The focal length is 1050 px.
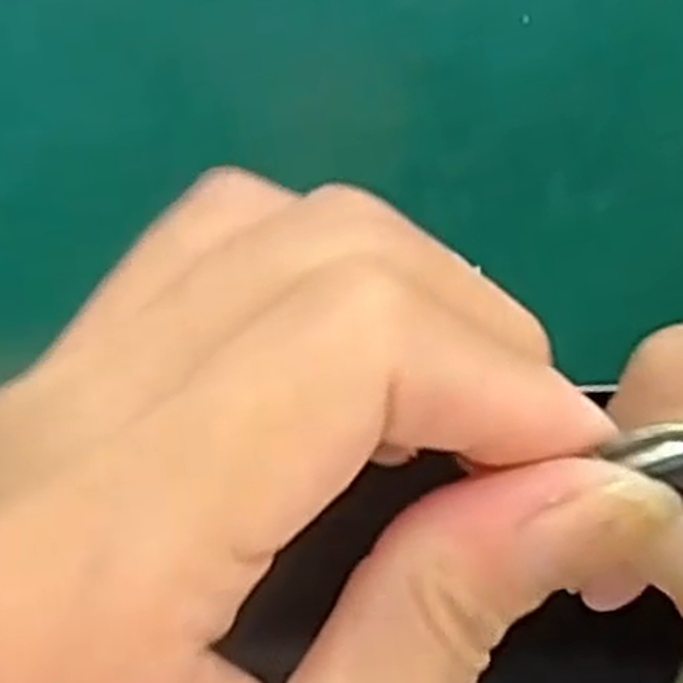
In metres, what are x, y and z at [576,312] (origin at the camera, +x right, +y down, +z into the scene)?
(0.046, -0.006, 0.217)

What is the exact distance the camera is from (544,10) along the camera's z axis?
211 mm

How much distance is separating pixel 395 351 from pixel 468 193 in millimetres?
110

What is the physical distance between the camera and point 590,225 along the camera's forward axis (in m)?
0.215

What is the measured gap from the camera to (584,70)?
213mm

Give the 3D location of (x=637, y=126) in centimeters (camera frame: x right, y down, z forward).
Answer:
(5.7, -4.2, 21.3)

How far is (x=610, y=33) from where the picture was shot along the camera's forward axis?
21.1 centimetres

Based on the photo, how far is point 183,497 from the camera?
0.103m

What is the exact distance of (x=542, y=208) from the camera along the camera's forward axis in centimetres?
21.6

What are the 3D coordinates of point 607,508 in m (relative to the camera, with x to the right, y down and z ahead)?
(0.030, 0.019, 0.127)

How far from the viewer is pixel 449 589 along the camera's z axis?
12.8 centimetres

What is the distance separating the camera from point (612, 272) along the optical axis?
21.5 cm

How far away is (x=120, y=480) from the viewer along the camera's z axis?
0.104 m

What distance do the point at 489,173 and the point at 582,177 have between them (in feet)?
0.059
